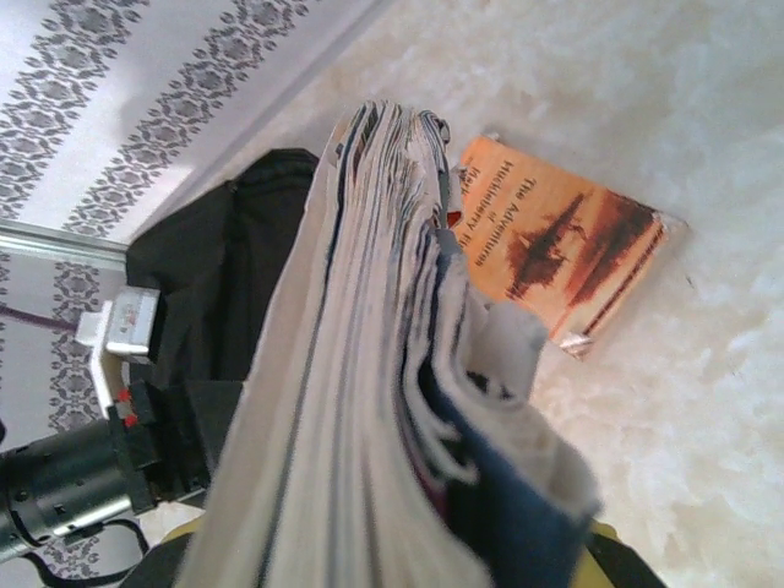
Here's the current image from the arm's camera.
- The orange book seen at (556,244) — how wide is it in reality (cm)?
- about 10.1 cm
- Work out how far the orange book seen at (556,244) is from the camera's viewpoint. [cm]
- about 33.1 cm
